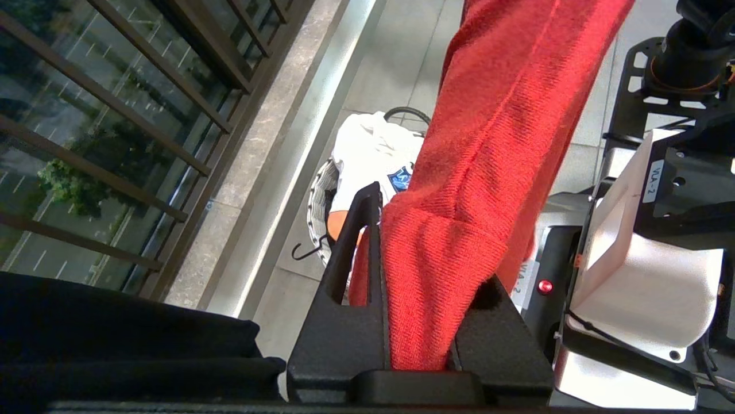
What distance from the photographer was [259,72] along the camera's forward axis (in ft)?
3.354

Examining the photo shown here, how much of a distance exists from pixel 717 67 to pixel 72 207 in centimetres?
107.1

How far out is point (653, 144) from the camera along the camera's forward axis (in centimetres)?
32.8

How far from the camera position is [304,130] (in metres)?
1.162

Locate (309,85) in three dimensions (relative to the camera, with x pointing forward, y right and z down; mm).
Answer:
(1077, -168, -368)

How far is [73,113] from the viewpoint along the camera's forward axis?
0.658 m

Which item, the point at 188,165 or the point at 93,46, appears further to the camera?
the point at 188,165

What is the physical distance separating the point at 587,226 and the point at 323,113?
88.8cm

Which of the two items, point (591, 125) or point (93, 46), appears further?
point (591, 125)

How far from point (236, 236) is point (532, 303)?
70.3cm

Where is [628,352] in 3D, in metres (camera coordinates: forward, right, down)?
(0.475, 0.336, 0.179)

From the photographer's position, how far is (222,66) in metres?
0.917

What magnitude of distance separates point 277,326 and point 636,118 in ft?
3.248

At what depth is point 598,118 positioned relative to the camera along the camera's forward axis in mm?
1079

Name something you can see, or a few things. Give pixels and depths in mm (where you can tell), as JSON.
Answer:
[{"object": "basket", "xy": [318, 196], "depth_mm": 855}, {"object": "red cloth", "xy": [494, 144]}]

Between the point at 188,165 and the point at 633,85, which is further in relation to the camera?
the point at 188,165

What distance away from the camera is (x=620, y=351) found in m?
0.479

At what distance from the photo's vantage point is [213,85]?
0.969m
